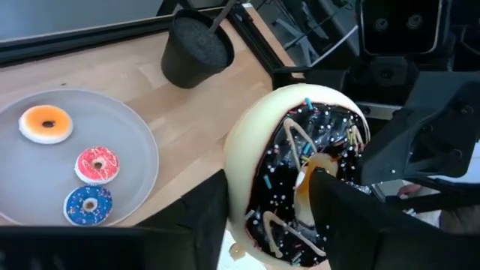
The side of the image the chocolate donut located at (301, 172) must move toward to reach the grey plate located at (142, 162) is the left.
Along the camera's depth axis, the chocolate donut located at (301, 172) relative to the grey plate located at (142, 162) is closer.
